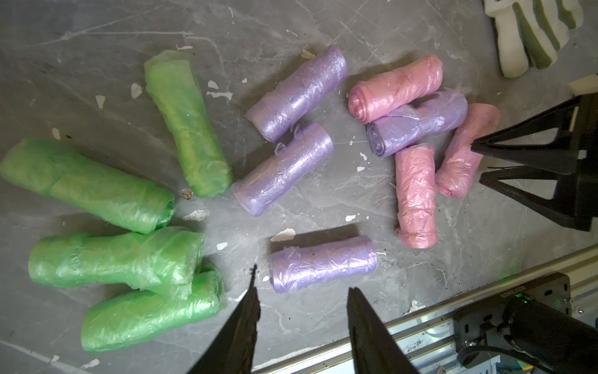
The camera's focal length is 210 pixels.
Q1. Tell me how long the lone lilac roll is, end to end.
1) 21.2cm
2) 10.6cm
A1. 2

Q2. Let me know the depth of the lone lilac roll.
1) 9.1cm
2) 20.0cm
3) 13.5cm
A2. 2

